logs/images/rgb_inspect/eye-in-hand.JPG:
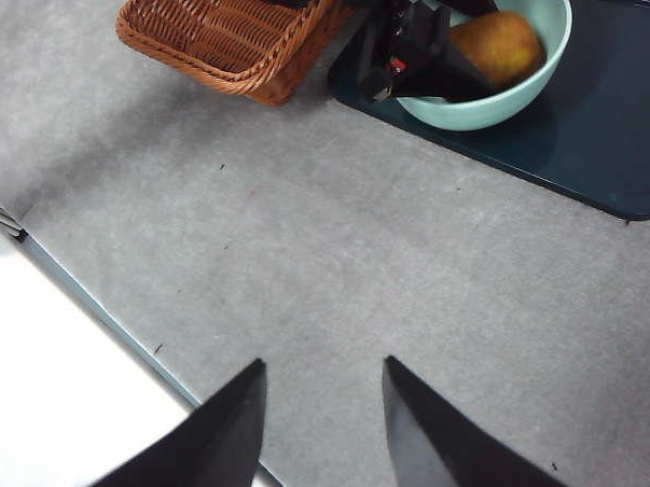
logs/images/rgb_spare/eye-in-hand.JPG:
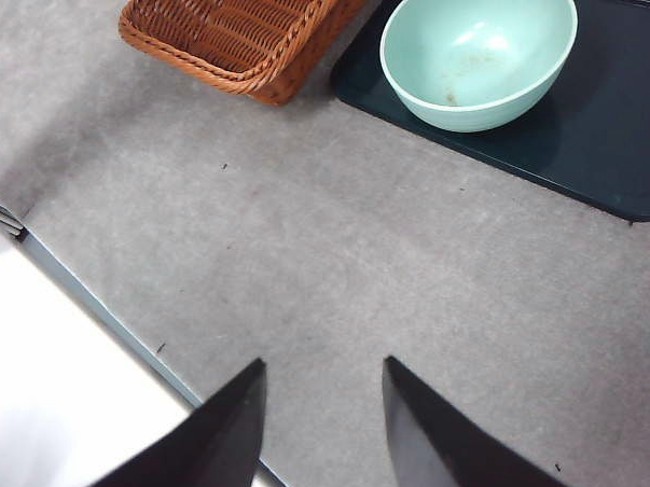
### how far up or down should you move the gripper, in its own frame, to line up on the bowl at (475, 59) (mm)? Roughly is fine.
78 mm up

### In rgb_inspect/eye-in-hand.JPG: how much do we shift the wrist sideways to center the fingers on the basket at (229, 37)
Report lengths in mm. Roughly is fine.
88 mm left

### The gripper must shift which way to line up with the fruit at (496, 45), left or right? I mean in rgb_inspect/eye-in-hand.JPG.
right

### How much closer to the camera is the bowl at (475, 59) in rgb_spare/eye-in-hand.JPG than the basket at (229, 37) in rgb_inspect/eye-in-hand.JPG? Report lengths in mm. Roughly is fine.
93 mm

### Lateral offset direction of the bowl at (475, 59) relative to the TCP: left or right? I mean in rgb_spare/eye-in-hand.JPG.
right

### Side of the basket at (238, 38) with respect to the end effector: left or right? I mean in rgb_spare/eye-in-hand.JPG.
left

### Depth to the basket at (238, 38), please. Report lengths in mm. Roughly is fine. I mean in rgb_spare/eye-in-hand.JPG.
456 mm

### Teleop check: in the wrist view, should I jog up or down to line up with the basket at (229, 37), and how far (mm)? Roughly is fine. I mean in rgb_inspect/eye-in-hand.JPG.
99 mm up

